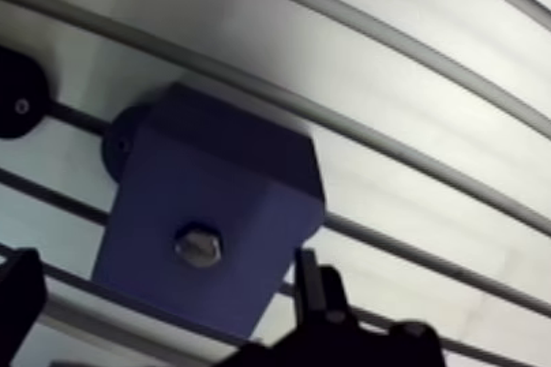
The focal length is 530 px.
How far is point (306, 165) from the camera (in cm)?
22.0
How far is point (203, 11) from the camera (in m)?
0.23
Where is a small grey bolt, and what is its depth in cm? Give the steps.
Pixel: (199, 247)
Edge pixels: (175, 246), (221, 246)
Size in the image = 221 - 175 = 46 px
Actual size ≈ 1.8 cm
Distance from the camera = focal length × actual size / size in the image = 530 × 1.8 / 46 = 20.7 cm
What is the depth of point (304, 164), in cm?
22.1
